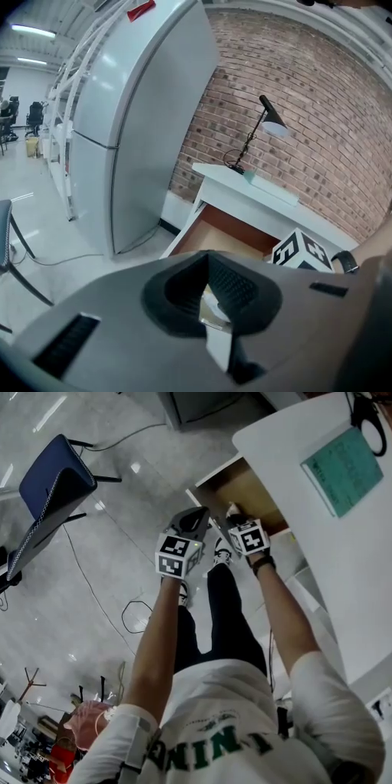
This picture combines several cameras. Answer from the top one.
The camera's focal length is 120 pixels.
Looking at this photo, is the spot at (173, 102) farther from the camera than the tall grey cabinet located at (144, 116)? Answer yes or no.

yes

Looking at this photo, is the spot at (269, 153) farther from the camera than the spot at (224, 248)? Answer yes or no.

yes

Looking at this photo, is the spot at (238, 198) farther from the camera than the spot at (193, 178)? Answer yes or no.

no

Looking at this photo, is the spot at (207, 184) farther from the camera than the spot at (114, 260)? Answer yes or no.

no

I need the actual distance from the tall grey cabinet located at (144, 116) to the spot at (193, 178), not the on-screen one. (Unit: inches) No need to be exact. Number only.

22

